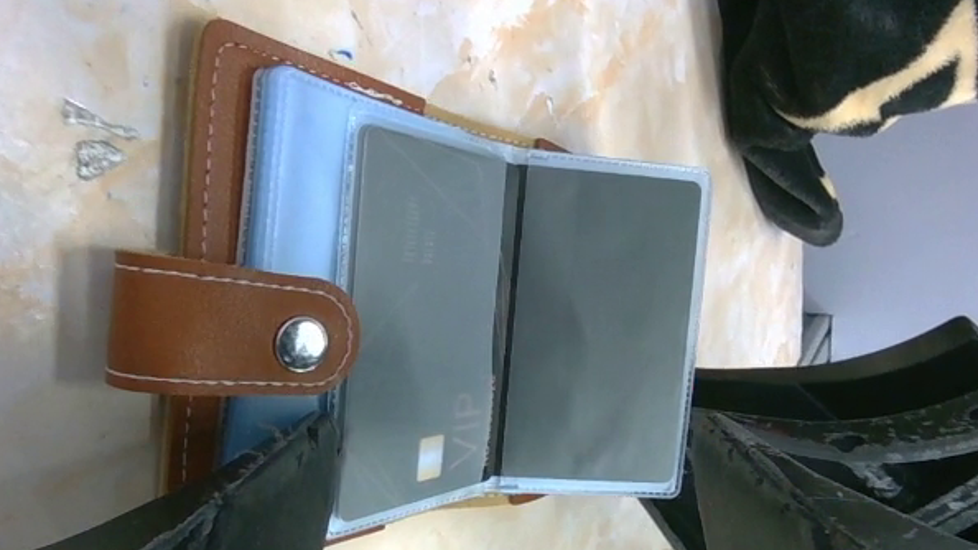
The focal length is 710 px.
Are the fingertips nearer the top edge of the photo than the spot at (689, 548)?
yes
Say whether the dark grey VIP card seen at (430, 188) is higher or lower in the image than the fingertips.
higher
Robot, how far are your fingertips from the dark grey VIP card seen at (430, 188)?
~5.8 centimeters
